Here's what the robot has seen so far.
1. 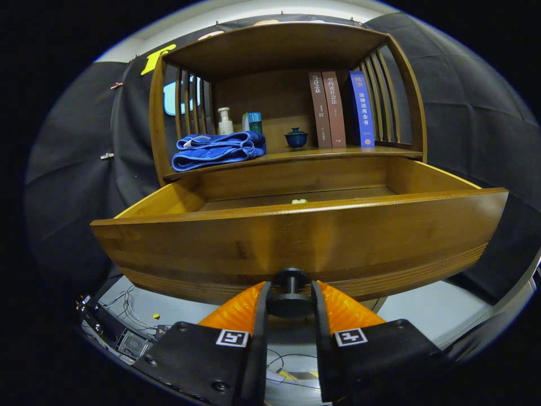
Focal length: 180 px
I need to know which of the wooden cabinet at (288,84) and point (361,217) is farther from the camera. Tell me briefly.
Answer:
The wooden cabinet at (288,84) lies farther out.
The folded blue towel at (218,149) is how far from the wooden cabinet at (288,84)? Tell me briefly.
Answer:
Estimated: 440 mm.
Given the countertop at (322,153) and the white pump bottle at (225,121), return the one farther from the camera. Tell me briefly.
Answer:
The white pump bottle is further away.
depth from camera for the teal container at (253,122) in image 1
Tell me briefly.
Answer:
Approximately 478 mm.
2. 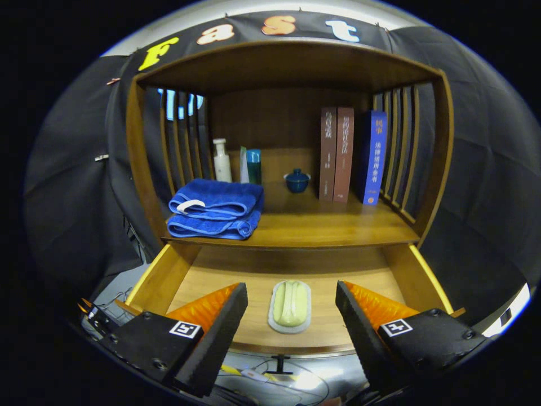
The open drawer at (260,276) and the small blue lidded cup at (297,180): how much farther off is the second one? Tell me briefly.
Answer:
104 mm behind.
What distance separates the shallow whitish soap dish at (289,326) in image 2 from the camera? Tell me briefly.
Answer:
Somewhere near 237 mm.
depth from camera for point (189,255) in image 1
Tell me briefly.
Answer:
150 mm, roughly.
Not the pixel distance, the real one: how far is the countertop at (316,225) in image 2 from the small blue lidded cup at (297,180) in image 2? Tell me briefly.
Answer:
My estimate is 174 mm.
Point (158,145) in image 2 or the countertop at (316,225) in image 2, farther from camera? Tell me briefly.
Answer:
Farther: point (158,145) in image 2
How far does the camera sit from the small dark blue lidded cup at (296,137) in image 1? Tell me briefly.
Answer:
Depth: 490 mm.
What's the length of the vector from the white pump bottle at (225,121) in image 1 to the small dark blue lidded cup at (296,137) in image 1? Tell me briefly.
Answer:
Straight line: 220 mm.
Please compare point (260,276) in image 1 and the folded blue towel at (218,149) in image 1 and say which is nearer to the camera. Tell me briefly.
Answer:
Point (260,276) in image 1 is nearer.
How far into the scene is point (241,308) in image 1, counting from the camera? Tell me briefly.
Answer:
That's 98 mm.
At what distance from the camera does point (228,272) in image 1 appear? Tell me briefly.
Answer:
The camera is 152 mm from point (228,272) in image 1.
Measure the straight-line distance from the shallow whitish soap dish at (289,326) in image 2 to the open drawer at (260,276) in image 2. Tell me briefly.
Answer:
Close to 152 mm.
